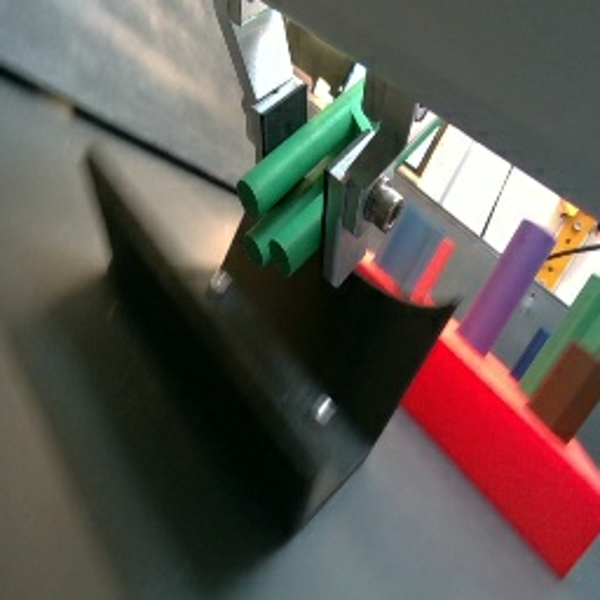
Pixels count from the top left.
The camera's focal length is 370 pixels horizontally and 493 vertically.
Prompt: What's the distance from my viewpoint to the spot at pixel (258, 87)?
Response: 12.7 centimetres

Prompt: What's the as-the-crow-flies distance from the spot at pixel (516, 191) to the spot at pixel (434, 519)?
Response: 56.8 centimetres

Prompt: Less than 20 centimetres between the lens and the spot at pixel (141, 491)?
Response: yes

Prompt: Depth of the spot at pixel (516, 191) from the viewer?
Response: 61.1 centimetres

